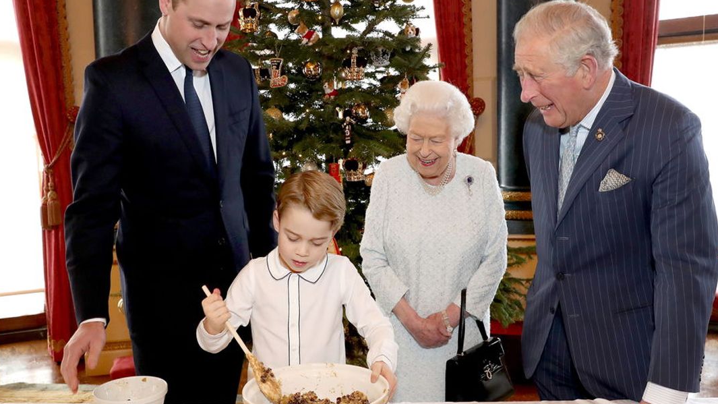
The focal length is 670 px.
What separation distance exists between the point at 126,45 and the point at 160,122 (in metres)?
3.08

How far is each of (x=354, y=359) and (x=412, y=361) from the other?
137cm

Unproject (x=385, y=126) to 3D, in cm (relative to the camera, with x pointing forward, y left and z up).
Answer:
(364, -15, 41)

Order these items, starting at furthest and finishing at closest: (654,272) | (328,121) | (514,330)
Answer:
1. (514,330)
2. (328,121)
3. (654,272)

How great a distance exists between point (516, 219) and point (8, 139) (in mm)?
4254

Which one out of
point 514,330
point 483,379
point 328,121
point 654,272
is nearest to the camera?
point 654,272

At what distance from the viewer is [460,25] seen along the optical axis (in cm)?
573

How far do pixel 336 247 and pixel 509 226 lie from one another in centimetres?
327

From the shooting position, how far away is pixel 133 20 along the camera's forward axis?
459 cm

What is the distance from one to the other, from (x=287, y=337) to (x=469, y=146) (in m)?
3.93

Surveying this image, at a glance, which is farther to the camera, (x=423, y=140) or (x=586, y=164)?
(x=423, y=140)

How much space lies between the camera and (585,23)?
5.29 ft

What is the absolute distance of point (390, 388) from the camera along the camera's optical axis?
1.34 m

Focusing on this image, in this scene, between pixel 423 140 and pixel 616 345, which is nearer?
pixel 616 345

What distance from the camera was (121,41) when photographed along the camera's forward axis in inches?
182

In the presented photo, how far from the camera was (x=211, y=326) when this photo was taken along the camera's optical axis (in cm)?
160

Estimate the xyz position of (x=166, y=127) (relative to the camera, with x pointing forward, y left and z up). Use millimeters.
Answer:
(1849, 530, 206)

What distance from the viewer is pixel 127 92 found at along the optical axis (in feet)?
6.01

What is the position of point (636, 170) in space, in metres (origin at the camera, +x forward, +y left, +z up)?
(1.59, -0.67, 0.07)

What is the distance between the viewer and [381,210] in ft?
7.74

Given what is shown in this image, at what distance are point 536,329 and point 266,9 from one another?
249 cm

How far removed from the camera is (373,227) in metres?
2.36

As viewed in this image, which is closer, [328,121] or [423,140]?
[423,140]
